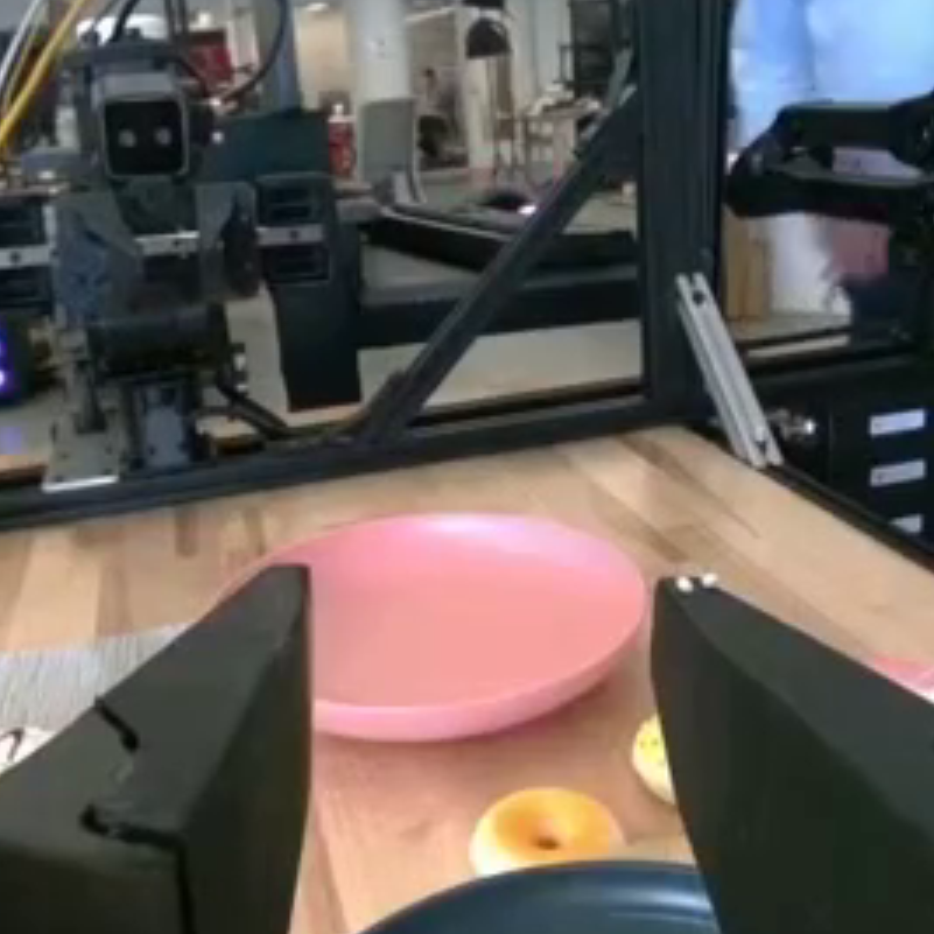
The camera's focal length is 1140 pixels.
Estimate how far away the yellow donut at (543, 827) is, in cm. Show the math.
True span ≈ 4.5 cm
Edge pixels: (475, 837), (610, 816)
Span in the image = √((610 - 475)² + (837 - 816)²) = 137 px
Depth = focal length · true span / span in the image = 1140 · 4.5 / 137 = 37.4 cm
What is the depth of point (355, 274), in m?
0.983
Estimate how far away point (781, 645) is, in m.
0.089
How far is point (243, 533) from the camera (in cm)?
66.2
